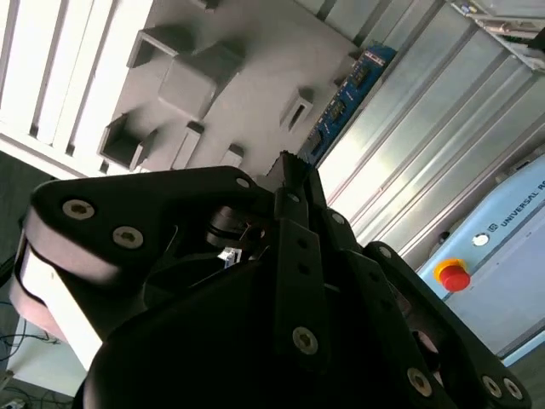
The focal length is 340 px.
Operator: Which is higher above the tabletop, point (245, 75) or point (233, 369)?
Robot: point (233, 369)
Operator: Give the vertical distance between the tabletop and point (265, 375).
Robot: 0.293 m
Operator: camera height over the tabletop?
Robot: 0.330 m
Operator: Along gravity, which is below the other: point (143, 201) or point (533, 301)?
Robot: point (533, 301)
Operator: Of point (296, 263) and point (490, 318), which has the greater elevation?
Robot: point (296, 263)
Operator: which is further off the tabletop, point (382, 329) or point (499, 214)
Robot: point (382, 329)
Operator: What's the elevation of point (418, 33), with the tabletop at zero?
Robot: 0.000 m
